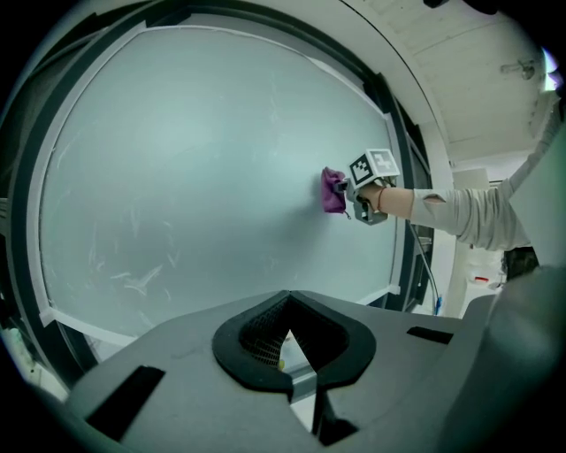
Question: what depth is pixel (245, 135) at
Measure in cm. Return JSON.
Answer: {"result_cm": 30.6}

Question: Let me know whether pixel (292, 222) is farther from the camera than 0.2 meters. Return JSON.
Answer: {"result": true}

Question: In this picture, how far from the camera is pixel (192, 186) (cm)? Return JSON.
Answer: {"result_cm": 25.8}

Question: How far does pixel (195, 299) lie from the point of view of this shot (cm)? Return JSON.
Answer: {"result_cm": 25.9}

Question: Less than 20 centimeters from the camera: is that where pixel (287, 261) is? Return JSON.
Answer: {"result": false}

